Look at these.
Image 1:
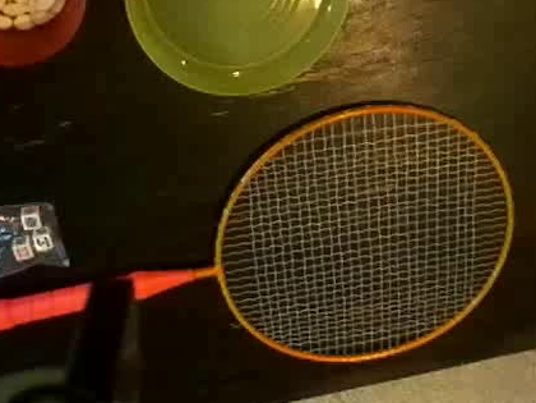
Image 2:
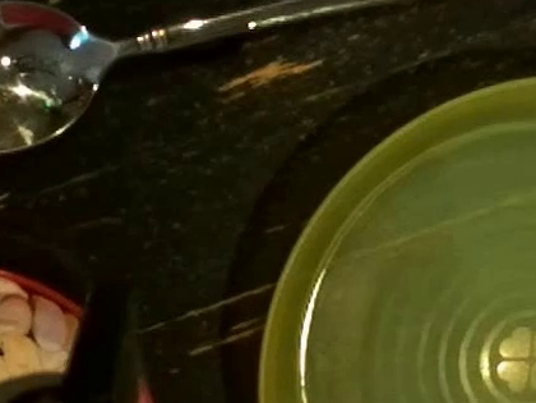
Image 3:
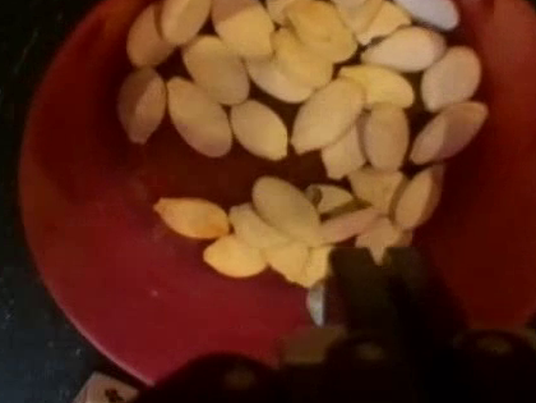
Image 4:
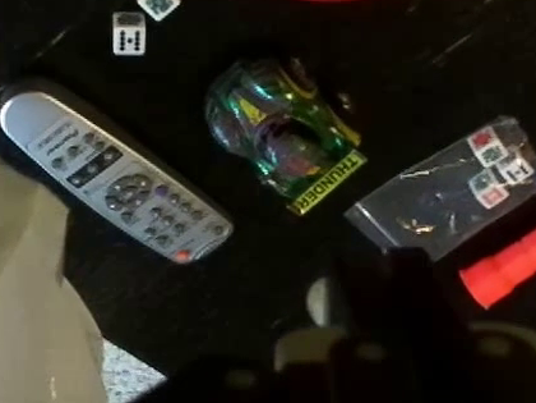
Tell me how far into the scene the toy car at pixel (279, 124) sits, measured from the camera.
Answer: About 19.5 inches.
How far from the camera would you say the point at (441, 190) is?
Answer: About 23.1 inches.
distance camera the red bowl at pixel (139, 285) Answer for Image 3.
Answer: About 9.1 inches.
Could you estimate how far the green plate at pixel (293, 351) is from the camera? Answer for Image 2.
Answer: About 11.7 inches.
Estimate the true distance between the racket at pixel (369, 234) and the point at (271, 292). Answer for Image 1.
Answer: About 4.5 inches.
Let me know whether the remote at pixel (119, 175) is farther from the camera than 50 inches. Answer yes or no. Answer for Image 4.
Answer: No.
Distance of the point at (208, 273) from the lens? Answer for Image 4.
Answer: About 24.2 inches.
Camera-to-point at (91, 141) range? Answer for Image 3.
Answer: About 8.7 inches.
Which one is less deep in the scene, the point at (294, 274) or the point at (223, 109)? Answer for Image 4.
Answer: The point at (223, 109).
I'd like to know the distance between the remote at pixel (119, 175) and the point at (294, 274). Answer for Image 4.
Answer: About 6.1 inches.
